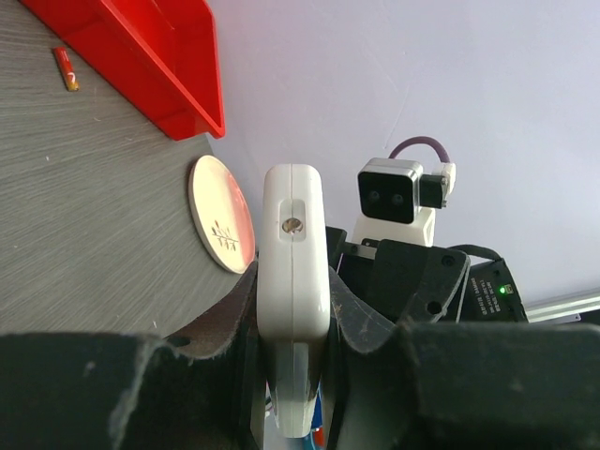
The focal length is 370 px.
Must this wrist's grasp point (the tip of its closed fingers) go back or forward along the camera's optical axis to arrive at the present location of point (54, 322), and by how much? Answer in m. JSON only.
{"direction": "forward", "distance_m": 0.138}

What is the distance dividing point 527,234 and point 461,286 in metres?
0.61

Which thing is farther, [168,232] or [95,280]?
[168,232]

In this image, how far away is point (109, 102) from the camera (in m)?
0.43

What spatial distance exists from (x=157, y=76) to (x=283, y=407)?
1.398 ft

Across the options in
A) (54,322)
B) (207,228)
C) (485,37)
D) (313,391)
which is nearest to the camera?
(313,391)

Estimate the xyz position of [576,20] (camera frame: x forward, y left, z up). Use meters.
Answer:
(0.591, -0.447, 0.335)

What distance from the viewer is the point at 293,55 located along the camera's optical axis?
2.194ft

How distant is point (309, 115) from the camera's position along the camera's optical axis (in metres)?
0.70

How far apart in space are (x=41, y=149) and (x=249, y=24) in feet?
1.54

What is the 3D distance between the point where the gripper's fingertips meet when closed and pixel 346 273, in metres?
0.13

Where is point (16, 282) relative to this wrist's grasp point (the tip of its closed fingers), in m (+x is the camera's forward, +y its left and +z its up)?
(0.117, 0.205, -0.023)

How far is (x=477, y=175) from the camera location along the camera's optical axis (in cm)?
70.0

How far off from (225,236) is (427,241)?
1.331 feet

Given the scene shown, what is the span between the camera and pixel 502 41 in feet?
2.02

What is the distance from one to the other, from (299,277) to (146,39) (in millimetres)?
612

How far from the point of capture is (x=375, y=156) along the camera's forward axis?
71.2 centimetres

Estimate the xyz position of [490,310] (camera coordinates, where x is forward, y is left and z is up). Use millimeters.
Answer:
(279, -145, -64)

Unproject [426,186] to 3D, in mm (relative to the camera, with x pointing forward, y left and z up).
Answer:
(259, -88, 29)

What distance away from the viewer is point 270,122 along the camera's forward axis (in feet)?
2.34

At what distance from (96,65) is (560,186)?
780 millimetres

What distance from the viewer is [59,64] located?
37.0cm

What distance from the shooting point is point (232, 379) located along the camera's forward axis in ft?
0.21

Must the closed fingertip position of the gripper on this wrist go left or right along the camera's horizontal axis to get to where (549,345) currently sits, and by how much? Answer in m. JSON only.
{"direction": "right", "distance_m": 0.026}

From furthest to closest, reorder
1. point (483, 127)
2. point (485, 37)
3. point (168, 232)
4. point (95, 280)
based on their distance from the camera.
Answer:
point (483, 127) → point (485, 37) → point (168, 232) → point (95, 280)

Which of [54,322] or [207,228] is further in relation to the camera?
[207,228]

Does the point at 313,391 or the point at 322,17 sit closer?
the point at 313,391
